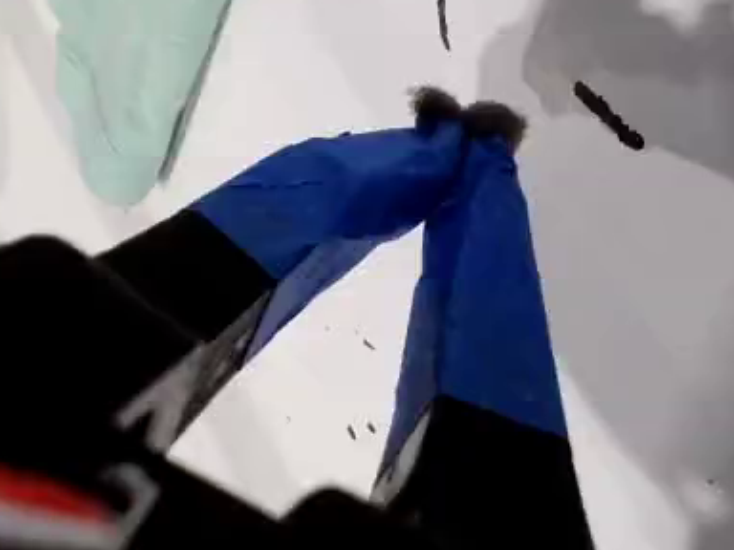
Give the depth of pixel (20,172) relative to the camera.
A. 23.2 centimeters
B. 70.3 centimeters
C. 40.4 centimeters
C.
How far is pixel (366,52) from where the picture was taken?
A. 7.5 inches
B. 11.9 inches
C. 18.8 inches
A.
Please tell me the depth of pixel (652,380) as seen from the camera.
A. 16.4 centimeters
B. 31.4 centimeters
A.
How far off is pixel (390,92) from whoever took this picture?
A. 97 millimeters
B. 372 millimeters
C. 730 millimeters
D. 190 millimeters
D.
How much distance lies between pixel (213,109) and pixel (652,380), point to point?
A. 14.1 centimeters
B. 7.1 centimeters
A.
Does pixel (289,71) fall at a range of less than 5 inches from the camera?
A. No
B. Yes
A.
